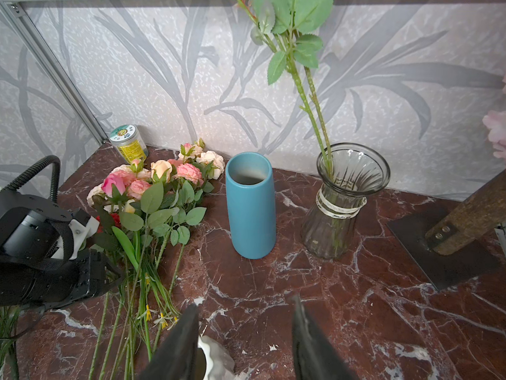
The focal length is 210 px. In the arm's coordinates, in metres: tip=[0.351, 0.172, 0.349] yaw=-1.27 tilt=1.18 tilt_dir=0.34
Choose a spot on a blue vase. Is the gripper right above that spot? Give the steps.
Blue vase: at (260, 207)
Where the gripper would land: (264, 369)
Error right in the picture ≈ 0.007 m
Error up in the picture ≈ 0.177 m
Picture right, in the arm's axes = (cos(yaw), sin(yaw)) = (cos(-1.27), sin(-1.27)) = (0.296, -0.955)
Picture up, in the arm's axes = (-sin(yaw), cos(yaw)) = (0.955, 0.296)
Move = error right * picture right + error up * picture up = 0.007 * (0.296, -0.955) + 0.177 * (0.955, 0.296) = (0.171, 0.046) m
New position = tip + move = (0.351, 0.172) + (0.171, 0.046) = (0.522, 0.218) m
Distance to move = sqrt(0.171^2 + 0.046^2) = 0.177 m
Lined up (within 0.02 m)? 0.177 >= 0.02, so no
